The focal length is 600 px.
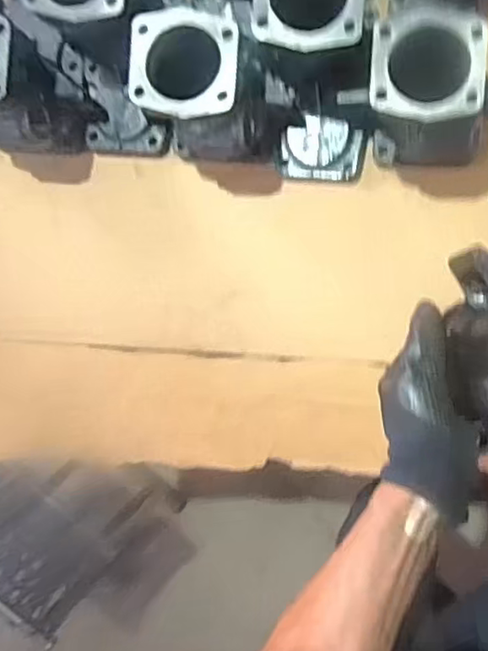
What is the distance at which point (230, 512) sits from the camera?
1442mm

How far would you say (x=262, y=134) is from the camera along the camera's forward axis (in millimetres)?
669

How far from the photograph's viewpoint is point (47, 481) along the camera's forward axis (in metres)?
1.233

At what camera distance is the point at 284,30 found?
1.845 feet

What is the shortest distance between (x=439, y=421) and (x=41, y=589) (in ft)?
3.438

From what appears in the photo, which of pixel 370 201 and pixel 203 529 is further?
pixel 203 529

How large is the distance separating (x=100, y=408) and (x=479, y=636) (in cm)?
49.9

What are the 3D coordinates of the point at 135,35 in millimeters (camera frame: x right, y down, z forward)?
(-92, -266, 594)

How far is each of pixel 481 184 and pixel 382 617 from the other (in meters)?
0.461

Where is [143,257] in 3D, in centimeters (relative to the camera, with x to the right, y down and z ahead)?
(-11.0, -7.9, 74.5)

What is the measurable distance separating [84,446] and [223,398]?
0.184 metres

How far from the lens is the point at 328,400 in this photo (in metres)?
0.676

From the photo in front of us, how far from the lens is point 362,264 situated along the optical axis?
2.156 ft

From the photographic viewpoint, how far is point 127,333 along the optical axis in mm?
753

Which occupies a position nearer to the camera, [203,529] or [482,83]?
[482,83]

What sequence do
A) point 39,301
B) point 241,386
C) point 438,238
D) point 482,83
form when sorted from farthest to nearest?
point 39,301 > point 241,386 > point 438,238 > point 482,83

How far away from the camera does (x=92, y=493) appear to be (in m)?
1.293

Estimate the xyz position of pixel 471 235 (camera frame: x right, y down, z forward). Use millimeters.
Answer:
(249, -98, 622)

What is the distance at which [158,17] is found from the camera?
0.599m

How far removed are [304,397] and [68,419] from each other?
0.293m

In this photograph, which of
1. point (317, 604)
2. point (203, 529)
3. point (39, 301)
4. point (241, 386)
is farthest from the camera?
point (203, 529)

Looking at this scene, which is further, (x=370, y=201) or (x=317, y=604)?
(x=370, y=201)

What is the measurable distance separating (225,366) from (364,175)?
10.60 inches
